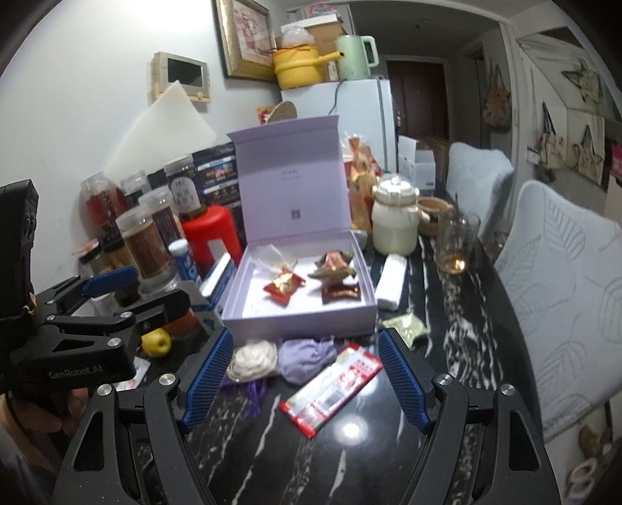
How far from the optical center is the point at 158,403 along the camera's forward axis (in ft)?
0.21

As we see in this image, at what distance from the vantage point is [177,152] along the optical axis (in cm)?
50.8

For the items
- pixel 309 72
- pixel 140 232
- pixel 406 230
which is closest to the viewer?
pixel 140 232

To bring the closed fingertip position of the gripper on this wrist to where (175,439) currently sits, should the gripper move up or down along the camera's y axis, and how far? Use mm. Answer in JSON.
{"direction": "down", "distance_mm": 18}

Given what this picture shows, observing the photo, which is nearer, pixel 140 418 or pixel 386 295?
pixel 140 418

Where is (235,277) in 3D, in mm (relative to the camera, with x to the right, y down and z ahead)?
(-123, 22, 404)

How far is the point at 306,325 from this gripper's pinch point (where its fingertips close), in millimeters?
200

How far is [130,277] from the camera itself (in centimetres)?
18.5

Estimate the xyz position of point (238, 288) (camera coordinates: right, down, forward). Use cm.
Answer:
(-11.8, 4.0, 40.7)

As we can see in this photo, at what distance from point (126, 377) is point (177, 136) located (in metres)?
0.63

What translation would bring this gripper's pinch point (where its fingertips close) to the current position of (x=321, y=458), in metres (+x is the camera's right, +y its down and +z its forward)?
(0.016, 0.175, 0.068)

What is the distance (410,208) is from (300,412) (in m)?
0.38

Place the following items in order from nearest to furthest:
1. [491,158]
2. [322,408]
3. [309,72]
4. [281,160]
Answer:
1. [322,408]
2. [281,160]
3. [491,158]
4. [309,72]

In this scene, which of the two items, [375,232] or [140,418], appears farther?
[375,232]

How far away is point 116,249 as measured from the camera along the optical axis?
35.5 centimetres

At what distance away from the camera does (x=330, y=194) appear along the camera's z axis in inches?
18.50

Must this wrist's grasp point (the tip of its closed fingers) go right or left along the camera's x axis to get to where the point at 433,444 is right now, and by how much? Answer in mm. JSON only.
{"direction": "right", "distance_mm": 38}

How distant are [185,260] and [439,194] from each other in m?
0.84

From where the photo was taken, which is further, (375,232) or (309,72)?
(309,72)

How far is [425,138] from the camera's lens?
45.64 inches

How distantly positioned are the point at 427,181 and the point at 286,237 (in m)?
0.62

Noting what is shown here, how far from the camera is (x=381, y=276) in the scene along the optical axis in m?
0.41

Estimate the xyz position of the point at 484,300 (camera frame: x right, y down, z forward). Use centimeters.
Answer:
(31.6, 6.4, 33.6)

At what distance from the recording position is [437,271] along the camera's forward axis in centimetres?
42.2

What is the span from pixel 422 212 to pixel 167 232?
0.48 m

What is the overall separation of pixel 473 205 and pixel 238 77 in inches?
38.06

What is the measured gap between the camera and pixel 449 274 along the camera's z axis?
40.7 cm
